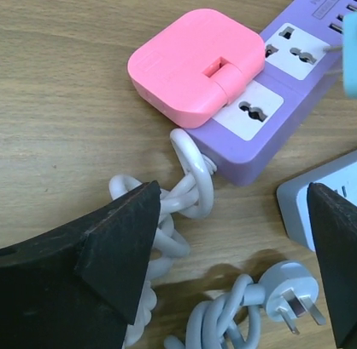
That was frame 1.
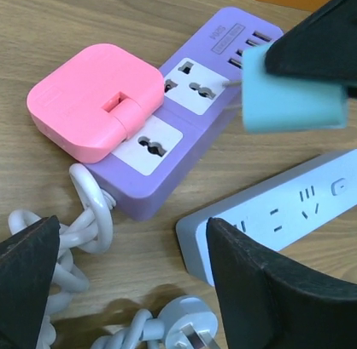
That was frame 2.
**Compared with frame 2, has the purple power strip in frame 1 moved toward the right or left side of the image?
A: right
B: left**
A

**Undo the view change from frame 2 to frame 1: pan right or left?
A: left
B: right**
B

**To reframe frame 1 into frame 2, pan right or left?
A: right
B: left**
A

